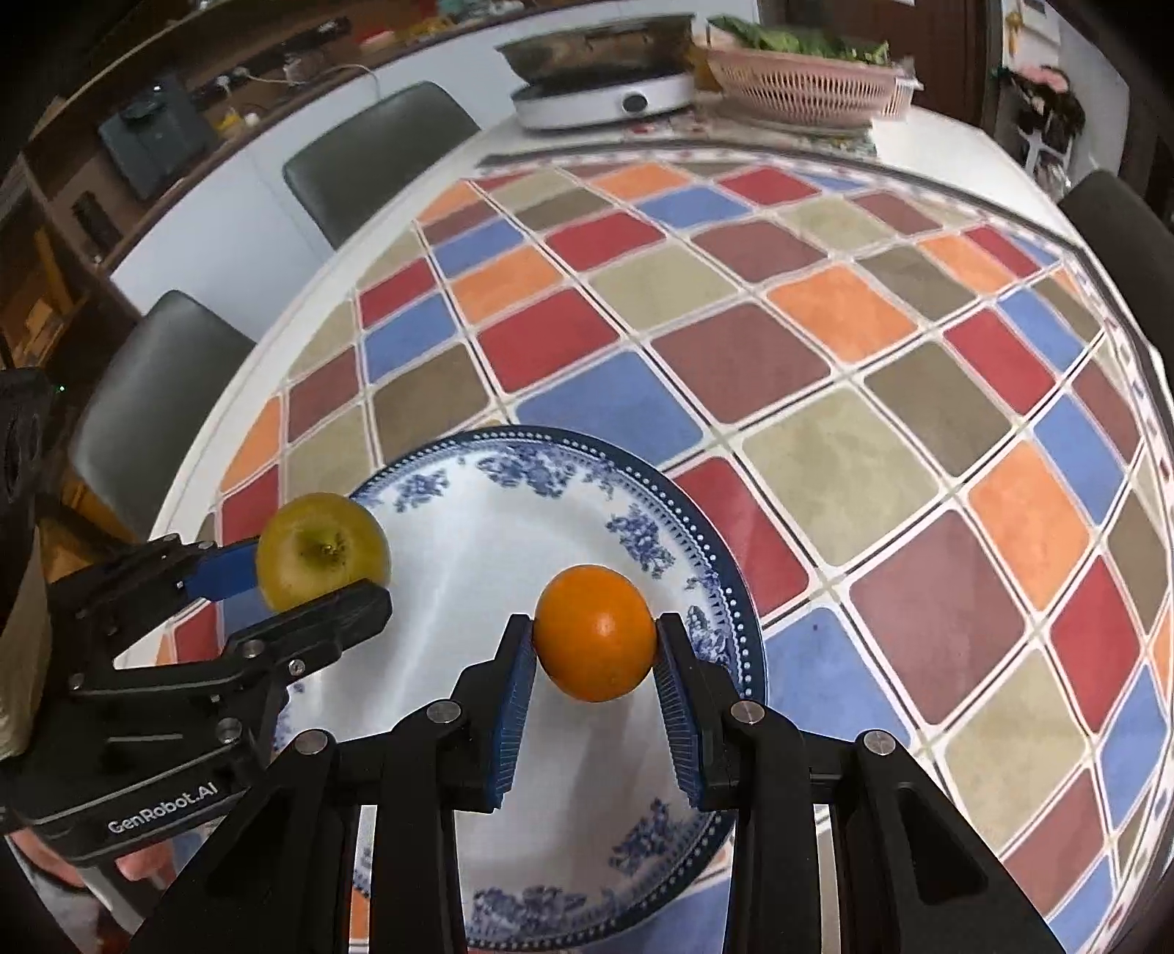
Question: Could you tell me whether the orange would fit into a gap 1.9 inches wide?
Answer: Yes.

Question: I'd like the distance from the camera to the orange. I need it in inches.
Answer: 4.1

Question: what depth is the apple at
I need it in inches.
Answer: 4.9

